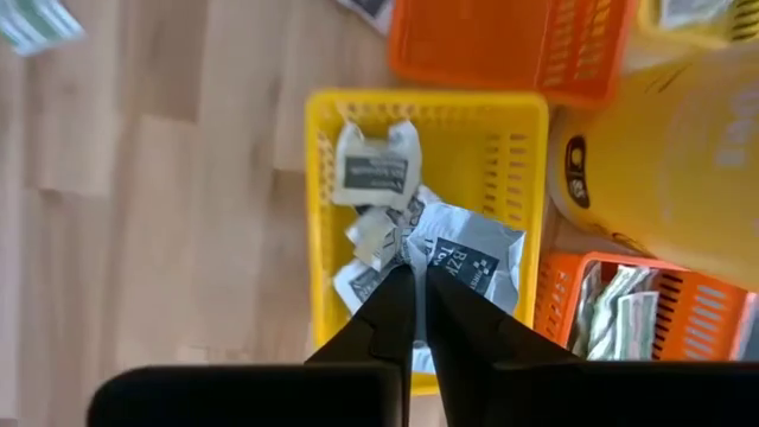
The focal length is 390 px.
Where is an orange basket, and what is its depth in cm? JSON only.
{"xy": [515, 45], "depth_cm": 22.9}
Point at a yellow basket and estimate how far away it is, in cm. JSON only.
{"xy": [483, 129], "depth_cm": 22.0}
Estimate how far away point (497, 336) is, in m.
0.07
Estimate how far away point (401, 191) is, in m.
0.21
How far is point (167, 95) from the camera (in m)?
0.21
